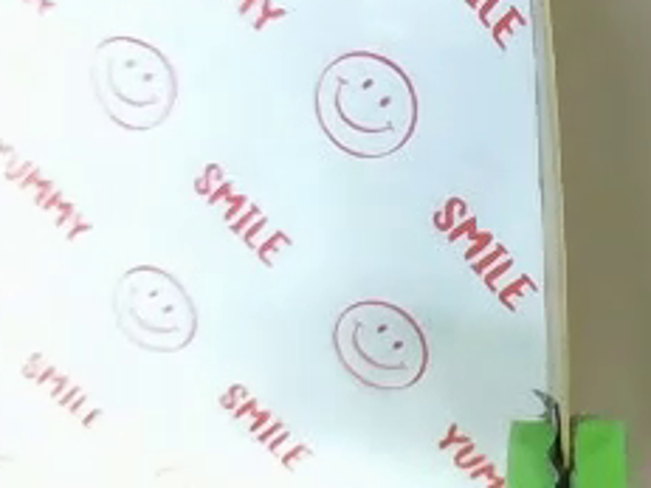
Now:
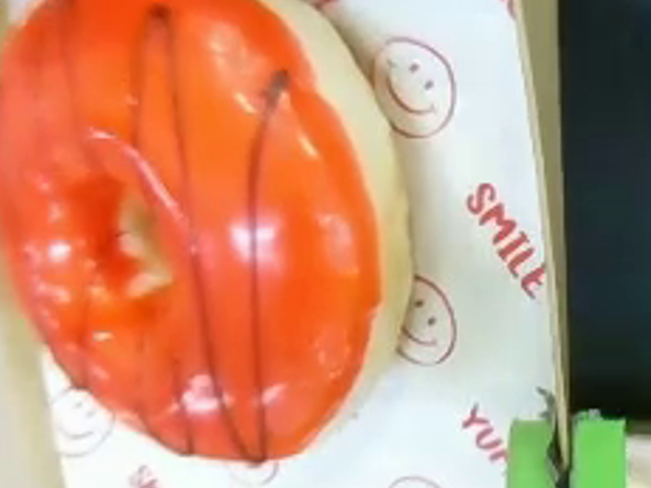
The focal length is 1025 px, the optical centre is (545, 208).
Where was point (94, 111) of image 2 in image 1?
moved
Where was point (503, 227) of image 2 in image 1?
moved
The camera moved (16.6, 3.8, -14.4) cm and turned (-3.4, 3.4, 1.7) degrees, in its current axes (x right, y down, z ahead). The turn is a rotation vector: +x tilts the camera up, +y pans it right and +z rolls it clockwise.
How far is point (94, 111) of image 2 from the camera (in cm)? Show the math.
In image 1: it moved, so can't triangulate
Estimated depth ≈ 15.2 cm
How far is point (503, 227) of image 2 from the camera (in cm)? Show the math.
In image 1: it moved, so can't triangulate
Estimated depth ≈ 16.2 cm
